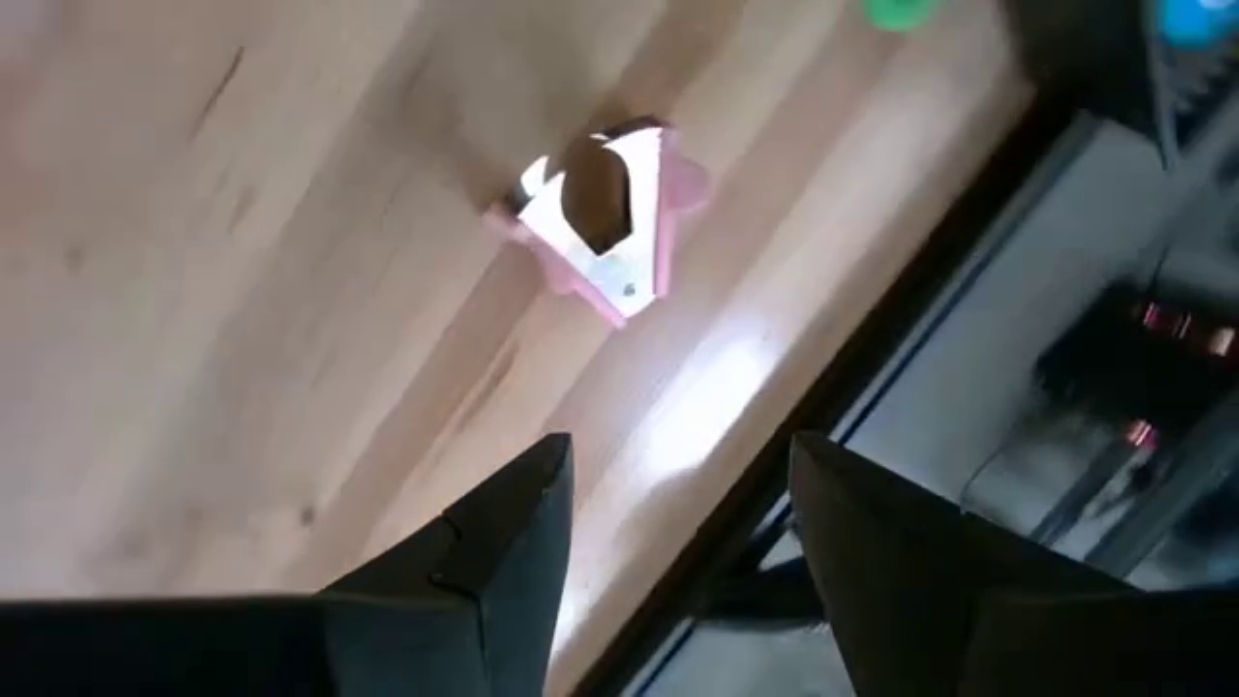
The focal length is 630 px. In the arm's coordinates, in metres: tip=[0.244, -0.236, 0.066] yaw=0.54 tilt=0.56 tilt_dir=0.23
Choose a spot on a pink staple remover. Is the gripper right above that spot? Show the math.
Pink staple remover: pixel (622, 277)
Going straight down, the gripper lands at: (521, 297)
Error right in the image ≈ 0.024 m
Error up in the image ≈ 0.004 m
Image right, in the arm's axes = (cos(yaw), sin(yaw)) = (cos(0.54), sin(0.54)) = (0.858, 0.514)
Image up, in the arm's axes = (-sin(yaw), cos(yaw)) = (-0.514, 0.858)
Move = error right · image right + error up · image up = 0.024 · (0.858, 0.514) + 0.004 · (-0.514, 0.858) = (0.019, 0.016) m
New position = tip + move = (0.244, -0.236) + (0.019, 0.016) = (0.263, -0.220) m
Length of the move = √(0.019² + 0.016²) = 0.025 m
Lined up (within 0.02 m)? 0.025 ≥ 0.02, so no
